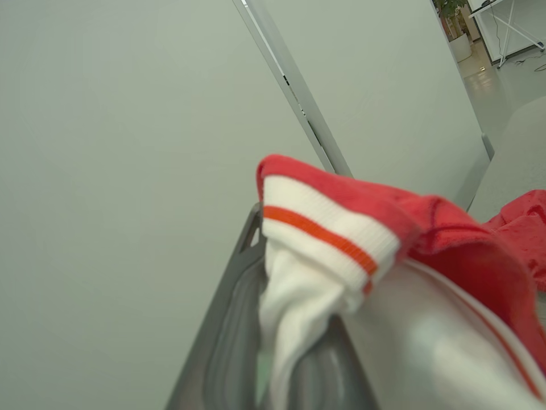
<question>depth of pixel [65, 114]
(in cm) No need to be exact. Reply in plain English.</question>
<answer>The image puts pixel [65, 114] at a depth of 40 cm.</answer>
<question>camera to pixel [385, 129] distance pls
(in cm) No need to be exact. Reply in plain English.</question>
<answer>Pixel [385, 129] has a depth from the camera of 89 cm.</answer>
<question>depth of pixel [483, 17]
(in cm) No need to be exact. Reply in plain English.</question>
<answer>The camera is separated from pixel [483, 17] by 315 cm.</answer>
